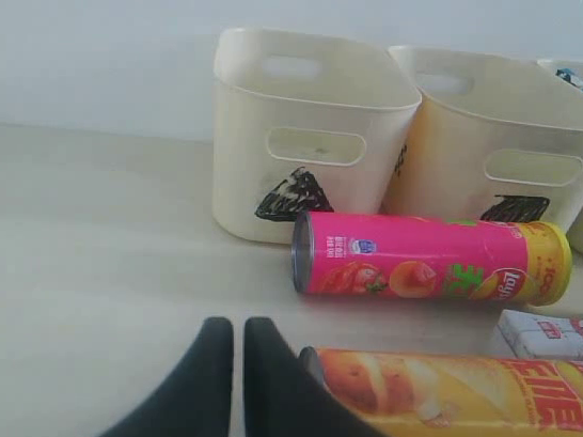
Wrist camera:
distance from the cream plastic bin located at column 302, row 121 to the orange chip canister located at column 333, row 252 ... 0.104 m.
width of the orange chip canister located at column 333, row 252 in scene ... 0.062 m.
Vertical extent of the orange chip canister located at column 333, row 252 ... 0.070 m.
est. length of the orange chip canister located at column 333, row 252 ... 0.218 m.
